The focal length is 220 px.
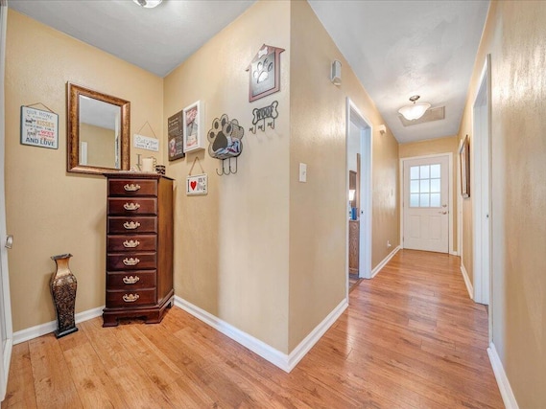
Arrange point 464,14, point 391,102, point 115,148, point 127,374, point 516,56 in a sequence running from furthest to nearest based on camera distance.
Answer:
point 391,102
point 115,148
point 464,14
point 127,374
point 516,56

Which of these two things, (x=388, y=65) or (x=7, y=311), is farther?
(x=388, y=65)

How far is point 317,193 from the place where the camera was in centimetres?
165

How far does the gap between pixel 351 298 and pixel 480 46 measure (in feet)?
8.70

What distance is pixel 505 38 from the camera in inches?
47.7

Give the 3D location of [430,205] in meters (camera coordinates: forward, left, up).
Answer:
(4.54, -3.40, -0.02)

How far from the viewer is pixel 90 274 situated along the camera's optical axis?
201 cm

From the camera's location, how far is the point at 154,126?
7.85ft

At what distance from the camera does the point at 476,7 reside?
1.51m

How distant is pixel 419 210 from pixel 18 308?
5.97 meters

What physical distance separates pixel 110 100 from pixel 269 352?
2.57 metres

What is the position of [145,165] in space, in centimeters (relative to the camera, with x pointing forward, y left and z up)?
(206, 118, 37)

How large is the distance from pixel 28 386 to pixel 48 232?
106cm

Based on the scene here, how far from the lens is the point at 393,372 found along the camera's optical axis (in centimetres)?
129

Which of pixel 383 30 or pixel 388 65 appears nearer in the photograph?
pixel 383 30

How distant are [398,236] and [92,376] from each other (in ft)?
17.0

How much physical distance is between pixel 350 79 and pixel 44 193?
2.93 metres

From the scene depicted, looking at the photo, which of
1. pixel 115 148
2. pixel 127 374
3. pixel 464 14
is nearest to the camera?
pixel 127 374

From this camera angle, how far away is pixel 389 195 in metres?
3.83

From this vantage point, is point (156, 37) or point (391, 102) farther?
point (391, 102)

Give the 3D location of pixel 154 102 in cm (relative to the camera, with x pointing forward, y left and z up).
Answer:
(240, 129, 111)

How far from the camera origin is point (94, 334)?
5.65ft

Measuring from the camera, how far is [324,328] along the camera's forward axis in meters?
1.73
